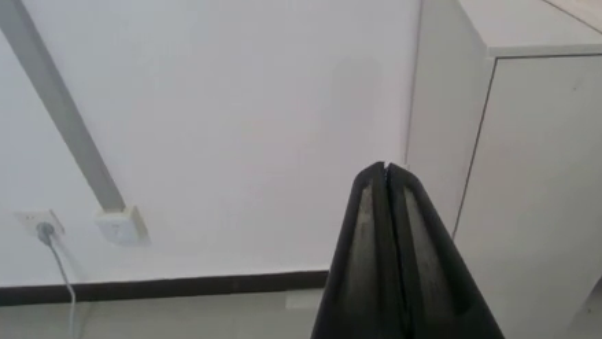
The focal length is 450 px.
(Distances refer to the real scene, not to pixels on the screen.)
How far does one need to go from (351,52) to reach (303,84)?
0.081 metres

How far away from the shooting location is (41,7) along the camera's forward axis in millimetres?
581

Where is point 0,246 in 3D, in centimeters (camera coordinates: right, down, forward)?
(-53.8, 14.0, 83.7)

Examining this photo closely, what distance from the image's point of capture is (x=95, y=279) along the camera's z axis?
895 mm

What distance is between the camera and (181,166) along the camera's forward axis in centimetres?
72.3

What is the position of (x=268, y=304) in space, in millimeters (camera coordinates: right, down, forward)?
(-67, 276, 900)

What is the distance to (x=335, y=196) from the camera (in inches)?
29.84

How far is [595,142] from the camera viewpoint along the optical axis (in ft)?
1.275

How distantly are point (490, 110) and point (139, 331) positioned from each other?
2.619 feet

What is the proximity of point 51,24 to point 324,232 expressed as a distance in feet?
1.682

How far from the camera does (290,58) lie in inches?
24.08

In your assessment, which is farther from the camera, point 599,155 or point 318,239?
point 318,239

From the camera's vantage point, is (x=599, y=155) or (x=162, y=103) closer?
(x=599, y=155)

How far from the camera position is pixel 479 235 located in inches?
18.42

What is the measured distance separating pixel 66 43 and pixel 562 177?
0.617 metres

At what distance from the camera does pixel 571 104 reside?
1.186 feet

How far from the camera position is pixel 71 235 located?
2.680ft

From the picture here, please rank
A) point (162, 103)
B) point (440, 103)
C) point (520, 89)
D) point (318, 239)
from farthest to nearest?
point (318, 239)
point (162, 103)
point (440, 103)
point (520, 89)

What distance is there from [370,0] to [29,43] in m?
0.433

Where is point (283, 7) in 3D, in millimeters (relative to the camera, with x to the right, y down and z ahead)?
(-21, -203, 573)

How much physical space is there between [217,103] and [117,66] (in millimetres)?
136

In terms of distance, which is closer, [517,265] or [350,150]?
[517,265]

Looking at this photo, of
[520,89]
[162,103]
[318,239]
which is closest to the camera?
[520,89]
